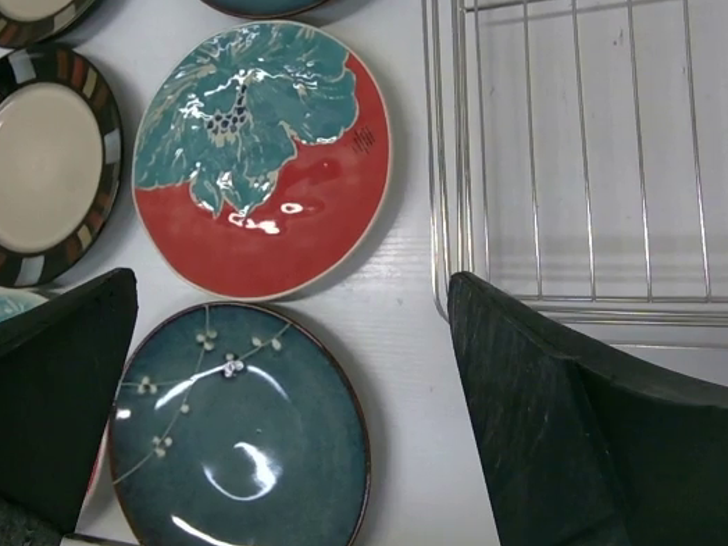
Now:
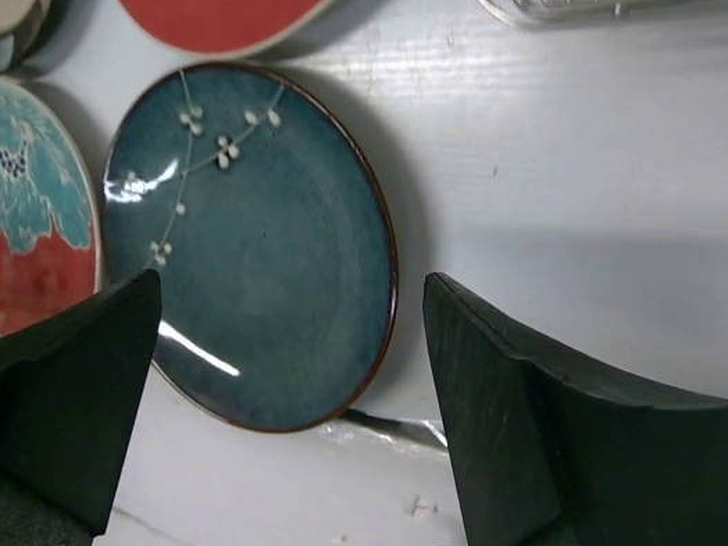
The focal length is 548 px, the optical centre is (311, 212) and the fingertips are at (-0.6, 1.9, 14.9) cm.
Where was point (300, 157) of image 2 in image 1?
[295, 374]
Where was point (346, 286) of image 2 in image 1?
[327, 472]
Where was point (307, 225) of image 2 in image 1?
[296, 424]
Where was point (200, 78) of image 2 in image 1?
[221, 312]
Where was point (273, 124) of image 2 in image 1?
[274, 348]
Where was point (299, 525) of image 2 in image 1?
out of view
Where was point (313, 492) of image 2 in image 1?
out of view
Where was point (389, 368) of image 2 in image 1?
[362, 539]
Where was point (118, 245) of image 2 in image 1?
[123, 439]
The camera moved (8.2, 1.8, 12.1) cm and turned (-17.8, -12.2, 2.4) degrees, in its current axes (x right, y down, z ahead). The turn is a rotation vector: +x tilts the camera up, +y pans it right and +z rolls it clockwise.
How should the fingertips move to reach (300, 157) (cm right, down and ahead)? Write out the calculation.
Same point in image 1: (295, 374)
Lens distortion: small
Without the rotation = (295, 374) rotated by (17.8, 12.2, -2.4) degrees = (415, 198)
Disparity in x = 415 − 300 = 115 px
Pixels from centre = 415 − 311 = 104 px
Depth = (focal length × move right − pixels from centre × move ahead) / disparity = (548 × 8.2 − 104 × 12.1) / 115 = (4493.6 − 1258.4) / 115 = 3235.2 / 115 = 28.1 cm
Right of the camera = (x − centre x) × depth / focal length = (300 − 311) × 28.1 / 548 = -0.6 cm
Down from the camera = (y − centre y) × depth / focal length = (157 − 212) × 28.1 / 548 = -2.8 cm
From the fingertips = (right, down, depth) − fingertips = (-0.6, -2.8, 28.1) − (-0.6, 1.9, 14.9) = (0.0, -4.7, 13.2) cm
Between the fingers? no
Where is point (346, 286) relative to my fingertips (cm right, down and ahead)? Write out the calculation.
Same point in image 1: (327, 472)
Lens distortion: small
Without the rotation = (327, 472) rotated by (17.8, 12.2, -2.4) degrees = (447, 286)
Disparity in x = 447 − 346 = 101 px
Pixels from centre = 447 − 311 = 136 px
Depth = (focal length × move right − pixels from centre × move ahead) / disparity = (548 × 8.2 − 136 × 12.1) / 101 = (4493.6 − 1645.6) / 101 = 2848 / 101 = 28.2 cm
Right of the camera = (x − centre x) × depth / focal length = (346 − 311) × 28.2 / 548 = 1.8 cm
Down from the camera = (y − centre y) × depth / focal length = (286 − 212) × 28.2 / 548 = 3.8 cm
From the fingertips = (right, down, depth) − fingertips = (1.8, 3.8, 28.2) − (-0.6, 1.9, 14.9) = (2.4, 1.9, 13.3) cm
Between the fingers? no
